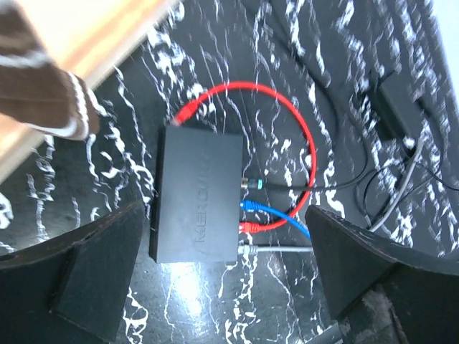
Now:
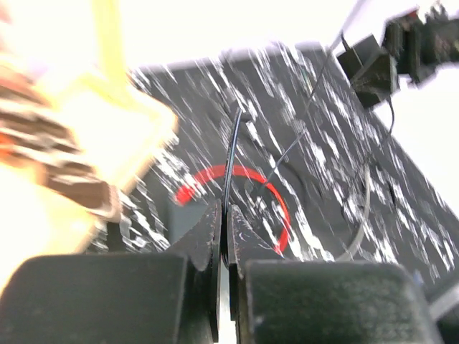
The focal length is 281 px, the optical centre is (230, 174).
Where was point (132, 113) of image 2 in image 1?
out of view
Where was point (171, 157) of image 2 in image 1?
[170, 40]
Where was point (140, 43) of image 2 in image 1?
out of view
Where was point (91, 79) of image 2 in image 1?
out of view
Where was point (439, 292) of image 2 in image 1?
on the gripper
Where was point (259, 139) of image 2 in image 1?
[300, 44]
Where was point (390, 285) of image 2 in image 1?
on the gripper
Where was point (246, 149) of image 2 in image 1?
[280, 55]
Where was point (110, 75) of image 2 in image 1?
out of view
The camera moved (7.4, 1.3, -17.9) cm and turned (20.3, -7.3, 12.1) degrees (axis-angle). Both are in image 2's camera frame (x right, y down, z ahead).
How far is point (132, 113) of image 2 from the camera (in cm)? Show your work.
Same point in image 1: out of view, so can't triangulate
Estimated depth ≈ 59.9 cm
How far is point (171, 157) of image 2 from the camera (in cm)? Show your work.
Same point in image 1: (170, 40)
Lens distortion: small
Corrected for the turn = (170, 40) rotated by (-20.3, 7.3, -12.1) degrees = (196, 159)
Disparity in x = 196 - 171 = 25 px
Pixels from centre = 196 - 230 = -34 px
Depth = (focal length · move right - pixels from centre · move ahead) / disparity = (281 · 7.4 - (-34) · (-17.9)) / 25 = (2079.4 - 608.6) / 25 = 1470.8 / 25 = 58.8 cm
